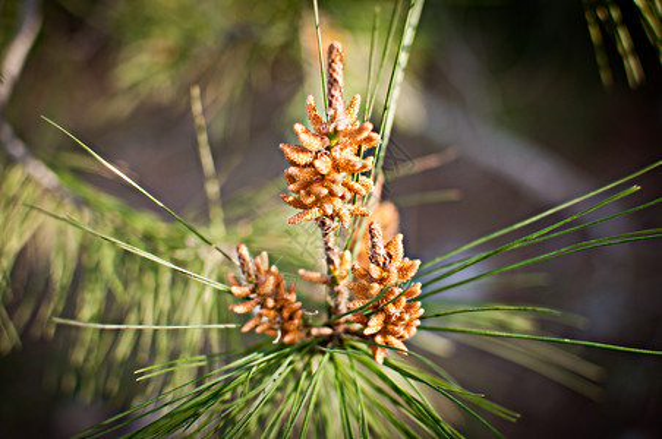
Query: Compared to 2 centimetres, is the young pine cone seen at (330, 155) wider?
Result: yep
Query: Estimate the actual length of the brown stem. I need it in centimetres. Number only.
Result: 3.9
Query: What is the length of the young pine cone seen at (330, 155) at its widest or tallest, whichever is longer? I need it in centimetres. Number only.
Result: 5.9
